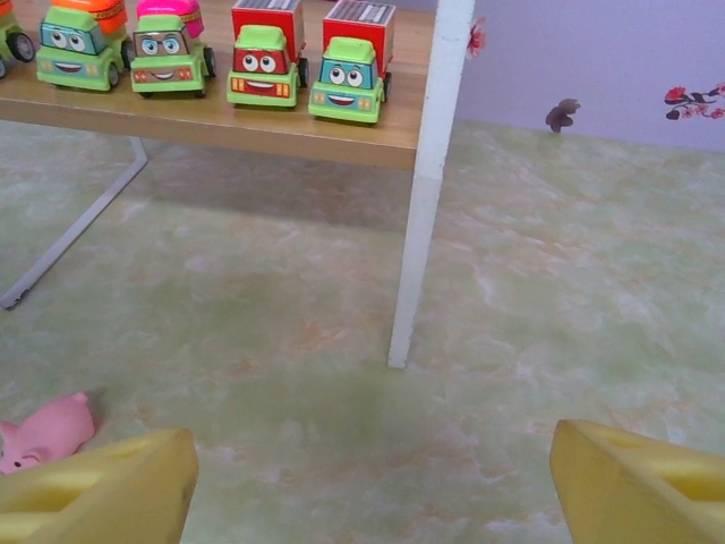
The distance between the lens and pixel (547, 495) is 24.2 centimetres.
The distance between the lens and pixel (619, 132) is 52.7 centimetres.
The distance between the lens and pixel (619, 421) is 27.5 centimetres.
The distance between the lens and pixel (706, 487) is 6.9 centimetres.
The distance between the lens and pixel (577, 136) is 53.3 centimetres.
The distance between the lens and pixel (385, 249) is 37.5 centimetres.
